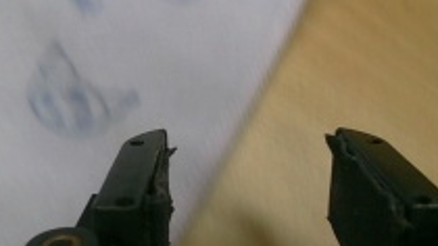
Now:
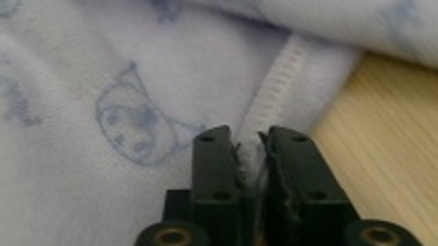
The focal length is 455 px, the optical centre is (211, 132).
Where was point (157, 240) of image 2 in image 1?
on the gripper
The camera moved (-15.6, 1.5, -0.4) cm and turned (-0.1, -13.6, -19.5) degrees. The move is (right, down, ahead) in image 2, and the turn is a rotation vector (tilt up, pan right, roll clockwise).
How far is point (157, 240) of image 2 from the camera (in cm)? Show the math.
Same point in image 1: it moves with the camera, so can't triangulate
Depth by eye ≈ 6.9 cm
